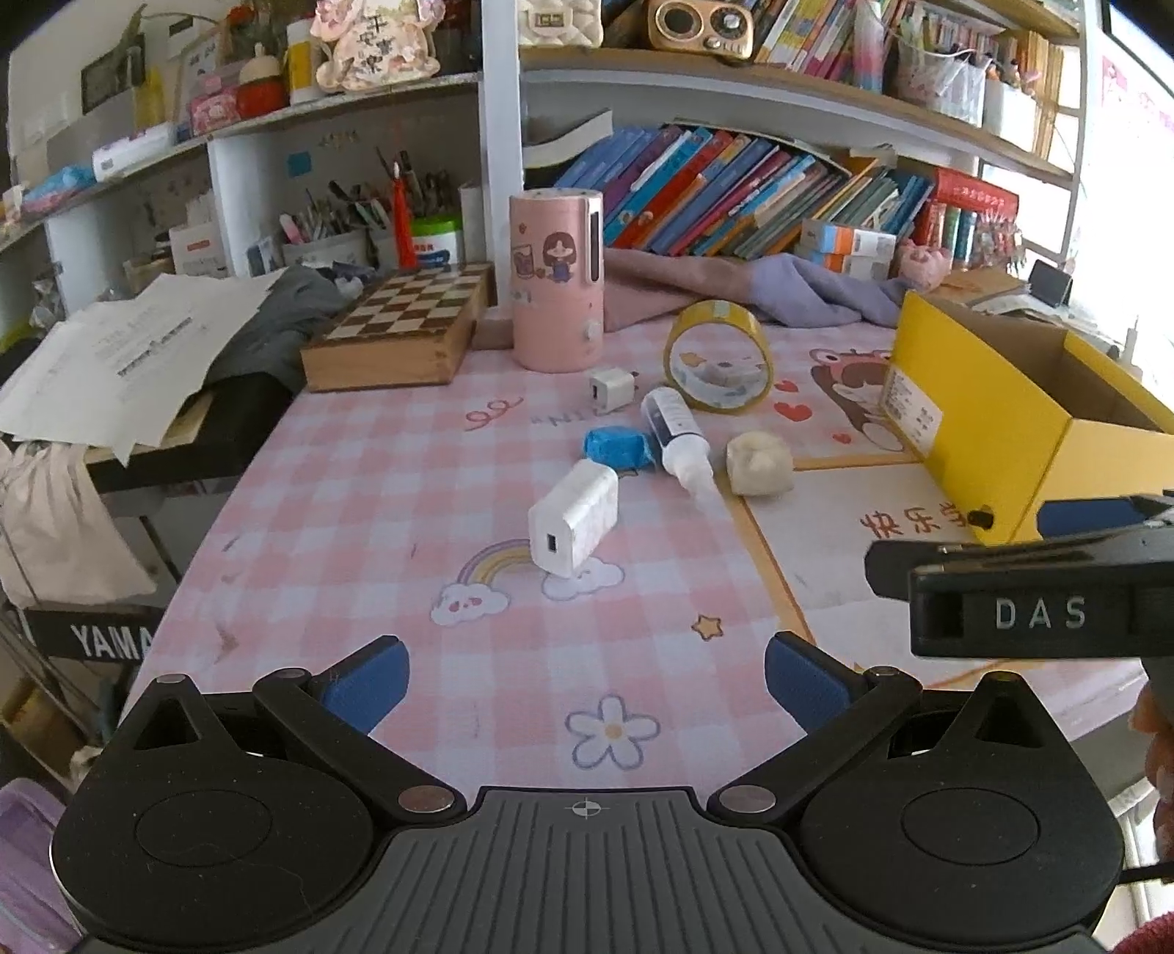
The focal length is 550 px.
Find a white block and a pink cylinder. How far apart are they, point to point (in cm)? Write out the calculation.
White block: pixel (577, 514), depth: about 28.1 cm
Pink cylinder: pixel (556, 227), depth: about 41.5 cm
Difference in the image plane: about 23.8 cm
Depth difference = 41.5 - 28.1 = 13.4 cm
Distance = sqrt(difference in the image plane^2 + depth difference^2) = sqrt(23.8^2 + 13.4^2) = 27.3 cm
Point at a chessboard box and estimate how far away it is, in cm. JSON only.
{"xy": [409, 332], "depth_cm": 46.4}
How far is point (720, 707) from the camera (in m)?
0.238
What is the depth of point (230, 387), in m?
0.455
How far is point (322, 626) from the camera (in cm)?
27.1
